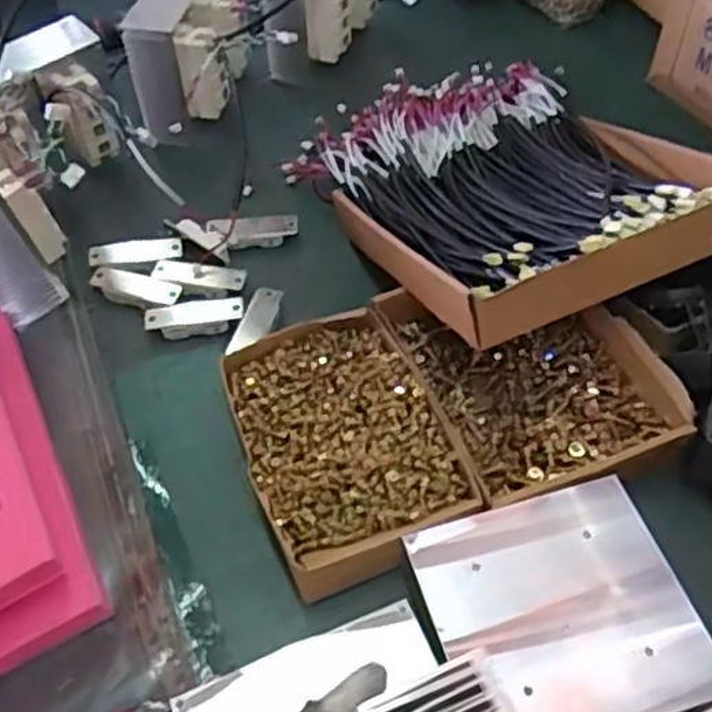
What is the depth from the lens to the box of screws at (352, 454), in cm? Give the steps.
Opposite edges: (292, 326), (397, 566)
Real size parallel to the image plane ≈ 20.6 cm
Size in the image = √((397 - 292)² + (566 - 326)²) = 262 px
Focal length ≈ 800 px
Distance = focal length · real size / size in the image = 800 · 20.6 / 262 = 62.9 cm
